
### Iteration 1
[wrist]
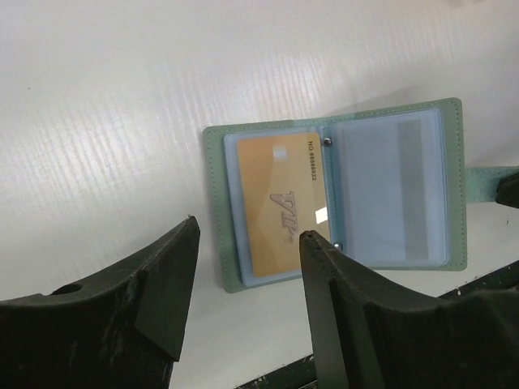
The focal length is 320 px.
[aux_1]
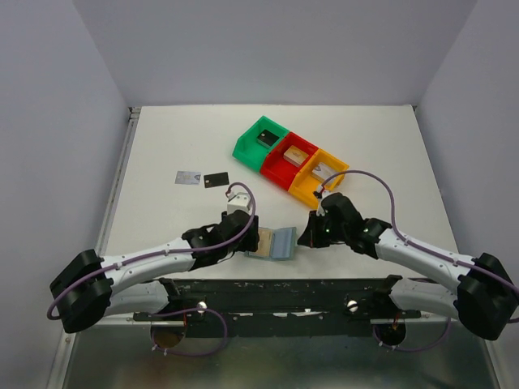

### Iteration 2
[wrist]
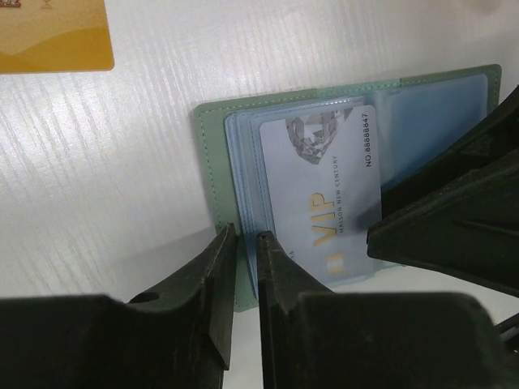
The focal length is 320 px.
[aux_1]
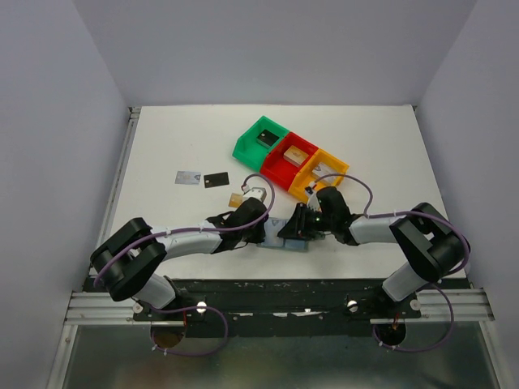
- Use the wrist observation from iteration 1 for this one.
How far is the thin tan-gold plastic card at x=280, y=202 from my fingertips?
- 0.056 m
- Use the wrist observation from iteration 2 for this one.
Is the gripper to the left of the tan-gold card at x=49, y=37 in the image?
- No
